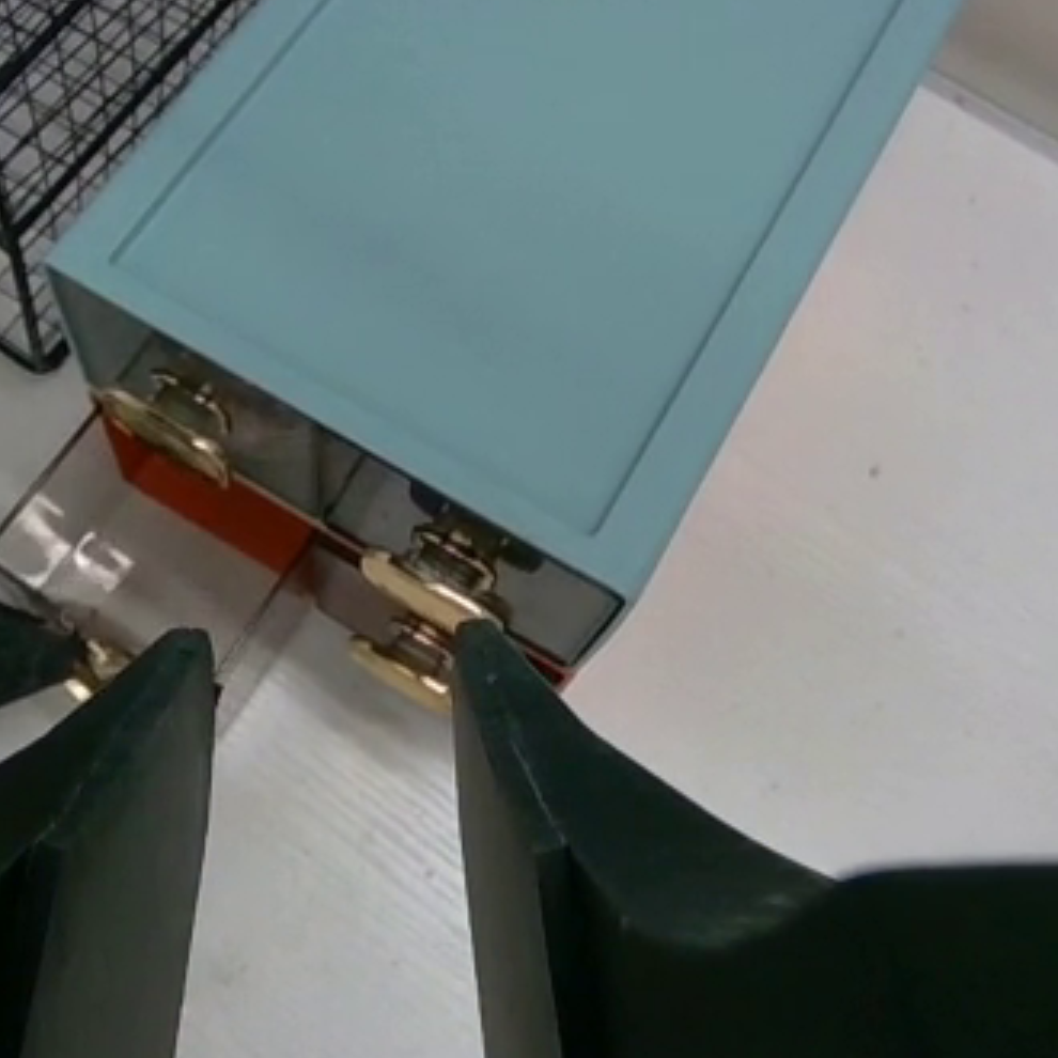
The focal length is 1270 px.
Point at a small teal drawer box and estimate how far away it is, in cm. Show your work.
Location: (447, 274)
Endpoints: (220, 54), (769, 353)
Size in pixels = sqrt((769 - 220)^2 + (353 - 54)^2) = 625 px
Actual size: about 16.0 cm
Distance = focal length * actual size / size in pixels = 1270 * 16.0 / 625 = 32.5 cm
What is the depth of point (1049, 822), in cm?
41.3
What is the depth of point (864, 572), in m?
0.443
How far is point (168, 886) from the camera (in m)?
0.113
